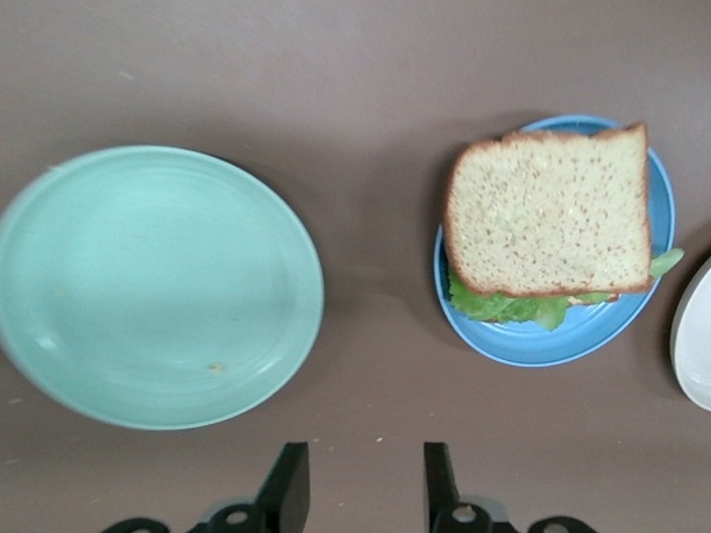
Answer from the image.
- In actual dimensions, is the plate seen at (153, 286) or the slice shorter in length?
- The slice.
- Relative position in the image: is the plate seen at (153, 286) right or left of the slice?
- Left.
